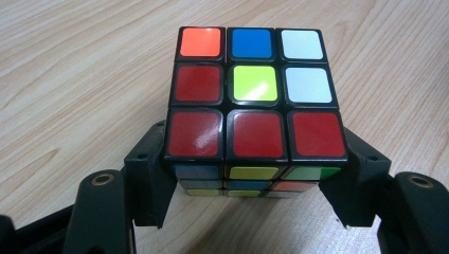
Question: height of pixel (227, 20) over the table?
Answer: Around 0 mm

